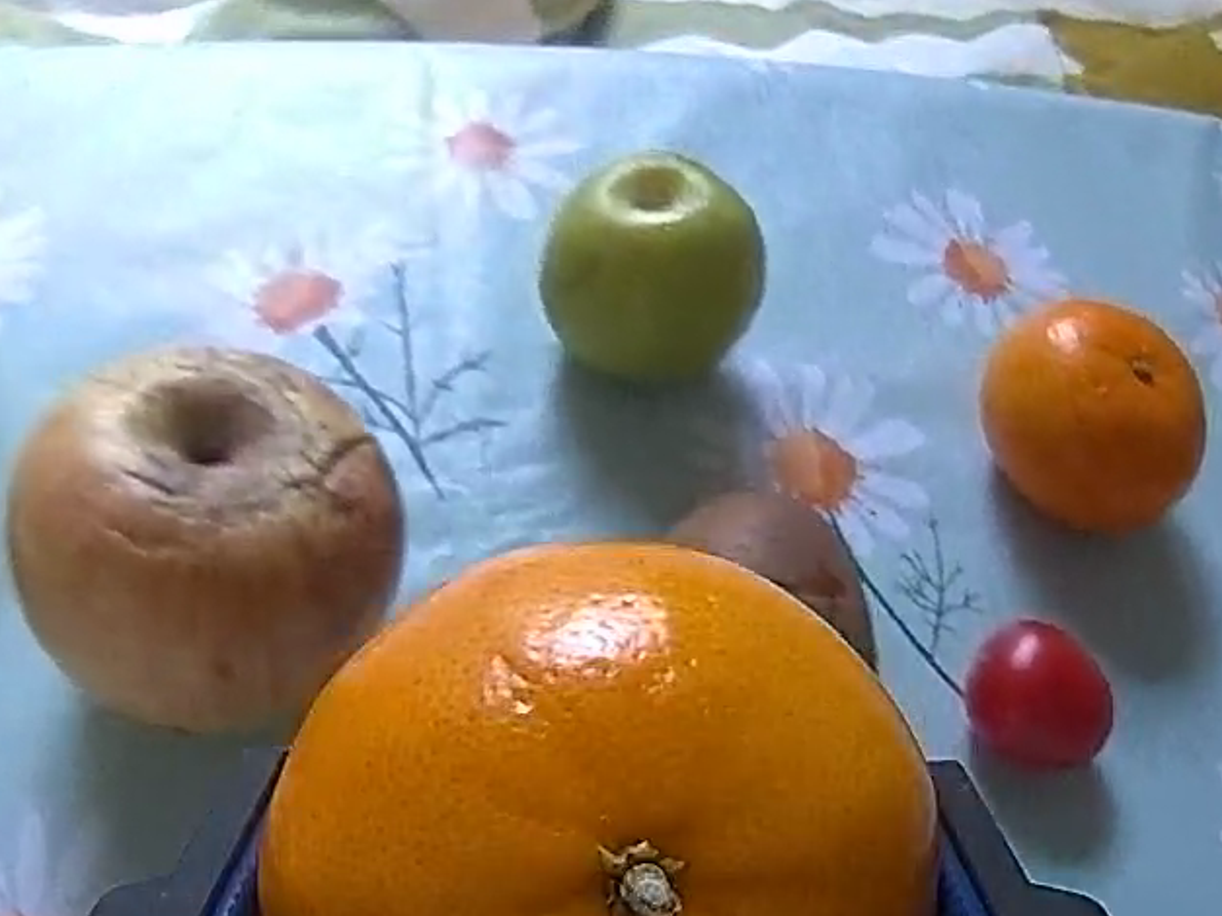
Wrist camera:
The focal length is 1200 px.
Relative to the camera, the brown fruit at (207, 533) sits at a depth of 182 mm.
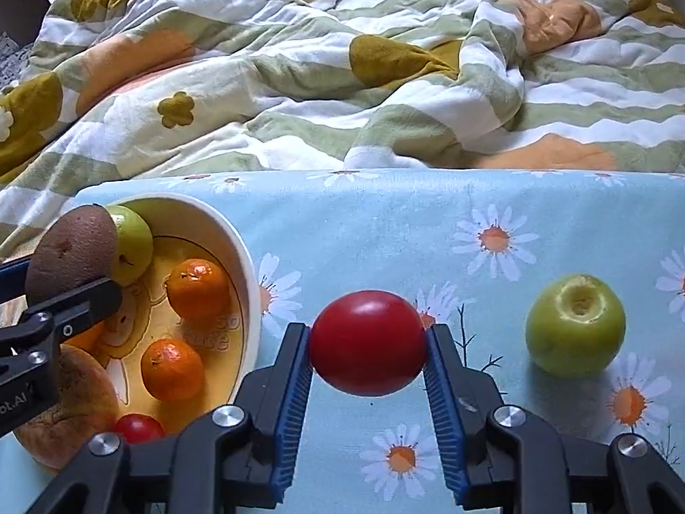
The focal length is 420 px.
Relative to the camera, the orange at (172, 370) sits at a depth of 192 mm.
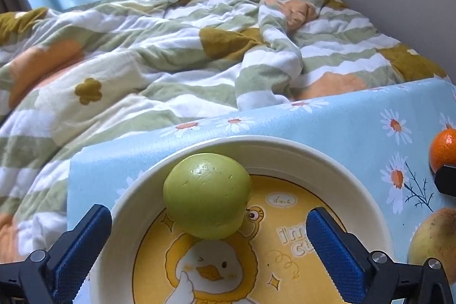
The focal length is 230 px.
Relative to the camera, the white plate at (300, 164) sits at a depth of 161 mm.
